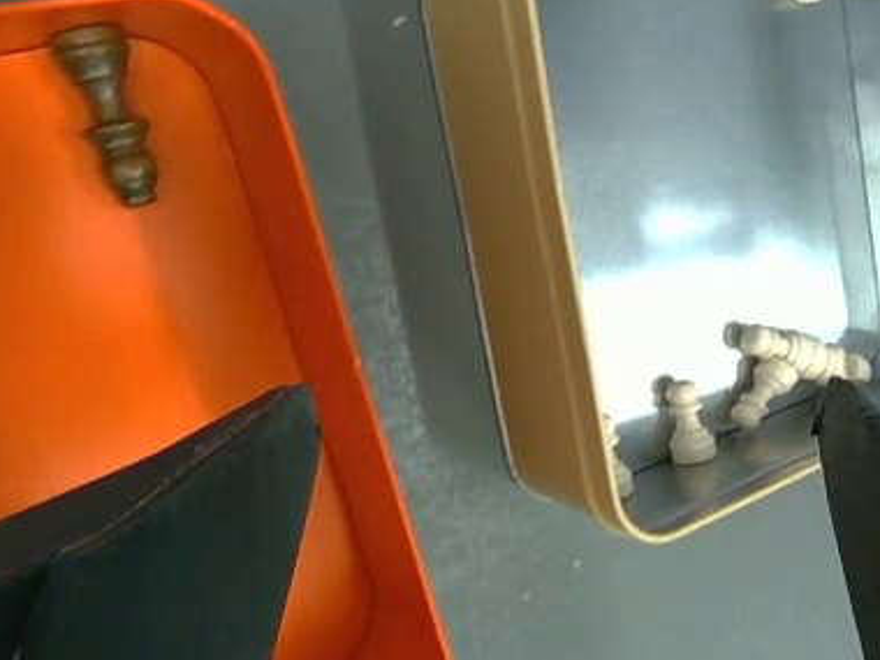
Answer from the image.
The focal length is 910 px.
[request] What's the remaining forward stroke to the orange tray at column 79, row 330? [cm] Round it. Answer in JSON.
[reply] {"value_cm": 5}
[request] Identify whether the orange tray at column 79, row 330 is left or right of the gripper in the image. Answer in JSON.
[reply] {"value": "left"}
